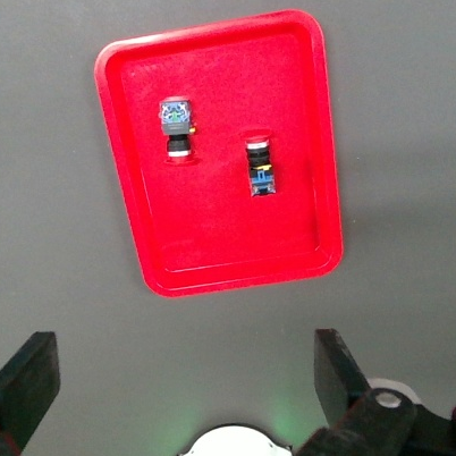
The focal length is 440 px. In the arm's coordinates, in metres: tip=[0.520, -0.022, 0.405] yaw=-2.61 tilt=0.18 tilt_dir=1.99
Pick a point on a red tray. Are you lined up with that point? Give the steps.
Red tray: pixel (251, 75)
Spot straight below the gripper: (214, 155)
Offset right in the picture ≈ 0.047 m
Offset up in the picture ≈ 0.099 m
Picture right, in the arm's axes = (cos(yaw), sin(yaw)) = (cos(-2.61), sin(-2.61)) = (-0.862, -0.507)
Picture up, in the arm's axes = (-sin(yaw), cos(yaw)) = (0.507, -0.862)
Move = offset right × picture right + offset up × picture up = 0.047 × (-0.862, -0.507) + 0.099 × (0.507, -0.862) = (0.010, -0.109) m
Target = tip + move = (0.520, -0.022) + (0.010, -0.109) = (0.530, -0.131) m
Distance to move = √(0.010² + (-0.109)²) = 0.109 m
Lined up (within 0.02 m)? 0.109 ≥ 0.02, so no
